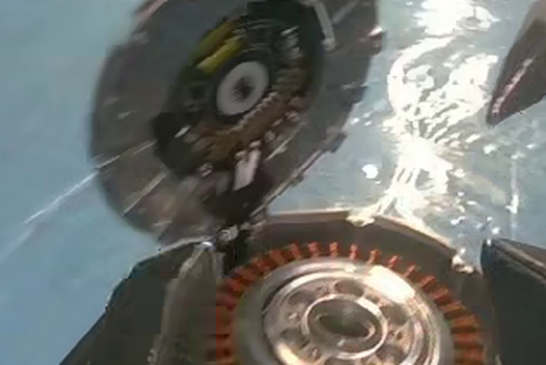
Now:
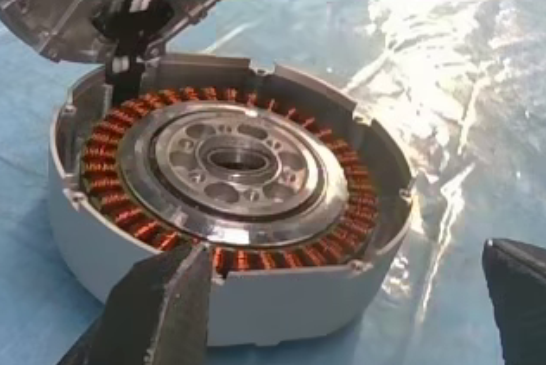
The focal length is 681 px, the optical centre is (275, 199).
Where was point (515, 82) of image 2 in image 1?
out of view
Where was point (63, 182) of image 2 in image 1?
out of view
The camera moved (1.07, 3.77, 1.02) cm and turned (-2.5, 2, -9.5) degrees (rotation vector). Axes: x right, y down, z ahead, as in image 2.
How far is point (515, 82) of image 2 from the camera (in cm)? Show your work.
In image 1: out of view, so can't triangulate
Depth ≈ 32.3 cm
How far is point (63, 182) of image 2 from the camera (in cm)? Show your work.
In image 1: out of view, so can't triangulate
Depth ≈ 15.1 cm
